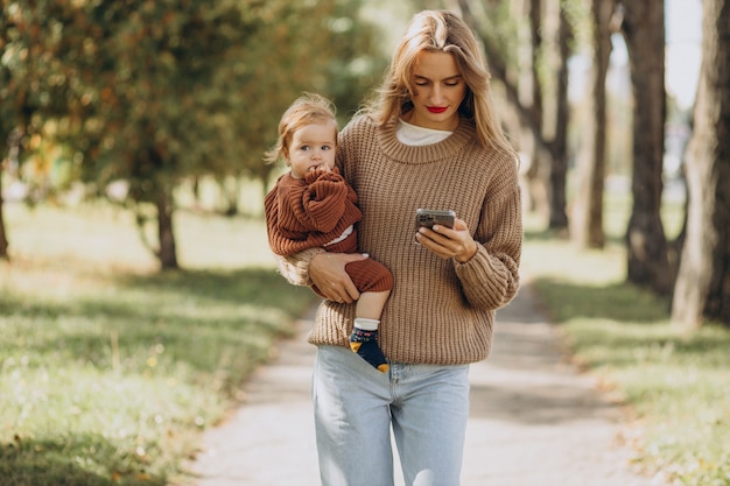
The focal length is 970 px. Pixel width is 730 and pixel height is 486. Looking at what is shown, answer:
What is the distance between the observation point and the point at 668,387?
23.8 ft

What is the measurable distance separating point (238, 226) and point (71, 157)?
38.3 ft

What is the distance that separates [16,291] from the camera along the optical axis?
10.5 metres

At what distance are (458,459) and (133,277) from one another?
35.5ft

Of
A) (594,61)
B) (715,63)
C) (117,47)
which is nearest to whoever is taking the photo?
(715,63)

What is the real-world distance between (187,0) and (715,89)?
6.38 metres

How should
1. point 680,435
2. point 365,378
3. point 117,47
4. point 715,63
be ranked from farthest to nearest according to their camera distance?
point 117,47
point 715,63
point 680,435
point 365,378

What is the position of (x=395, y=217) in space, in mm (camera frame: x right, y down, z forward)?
(103, -86, 3240)

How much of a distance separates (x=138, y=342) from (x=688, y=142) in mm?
6368

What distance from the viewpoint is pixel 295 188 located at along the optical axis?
321cm

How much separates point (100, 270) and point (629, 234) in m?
7.63

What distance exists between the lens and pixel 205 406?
6590 mm

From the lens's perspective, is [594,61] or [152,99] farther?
[594,61]

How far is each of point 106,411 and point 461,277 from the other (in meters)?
3.46

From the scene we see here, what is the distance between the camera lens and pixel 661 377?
769 centimetres

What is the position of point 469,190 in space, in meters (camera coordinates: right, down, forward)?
(0.35, -0.17, 3.22)

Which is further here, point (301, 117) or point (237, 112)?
point (237, 112)

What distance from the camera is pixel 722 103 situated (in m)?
9.70

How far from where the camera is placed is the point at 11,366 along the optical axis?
22.1 feet

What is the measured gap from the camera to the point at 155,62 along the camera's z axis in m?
12.1

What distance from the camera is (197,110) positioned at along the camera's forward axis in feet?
41.7

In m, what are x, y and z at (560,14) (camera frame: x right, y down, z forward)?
(4.42, -5.17, 21.92)

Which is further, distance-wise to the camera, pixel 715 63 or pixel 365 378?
pixel 715 63
